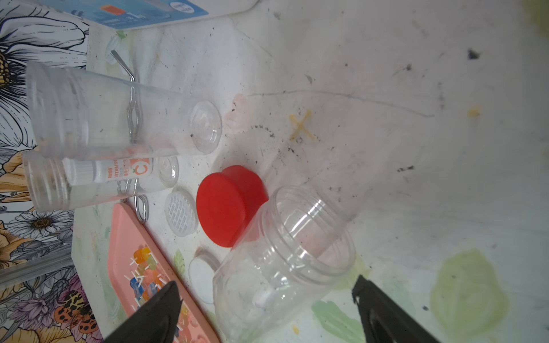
Verify: TCP axis passes within 0.01 m of the red lid at (x=231, y=194). Yes or no?
No

For alignment with the salmon-pink rectangular plastic tray at (x=139, y=269), would you move the gripper left or right?
left

How far must the jaws travel forward to reach the level of the red lid at (x=231, y=194), in metres? A rough figure will do. Just the number.
0.07

From the tips of the fingers, how far forward along the approach axis is the salmon-pink rectangular plastic tray at (x=139, y=269), in metres? A rough figure will do. Just the number.
0.17

